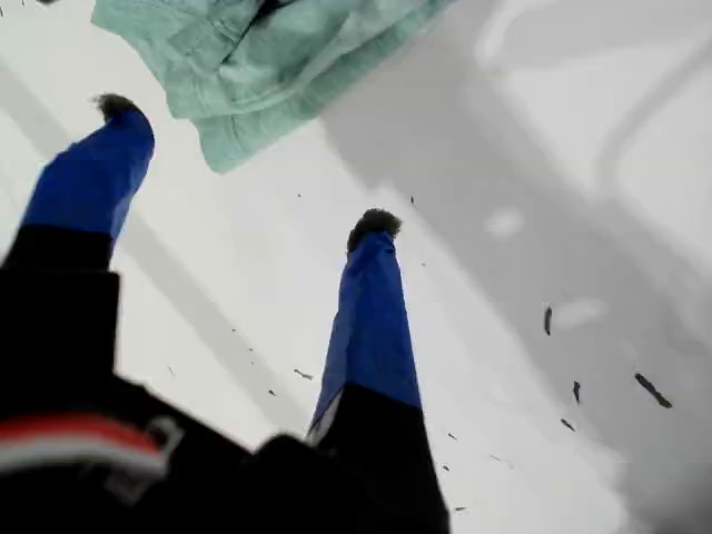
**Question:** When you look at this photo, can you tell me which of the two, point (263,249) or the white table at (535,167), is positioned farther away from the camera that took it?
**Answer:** Point (263,249).

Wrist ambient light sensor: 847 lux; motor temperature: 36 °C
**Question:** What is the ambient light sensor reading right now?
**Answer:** 847 lux

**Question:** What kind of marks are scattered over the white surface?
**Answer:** Small dark specks and short streaks

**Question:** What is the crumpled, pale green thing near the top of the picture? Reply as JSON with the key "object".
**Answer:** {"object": "folded cloth"}

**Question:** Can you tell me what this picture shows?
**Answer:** A gripper with two blue-wrapped, dark-tipped fingers reaches over a white surface dotted with dark bits, with a crumpled pale green cloth lying nearby.

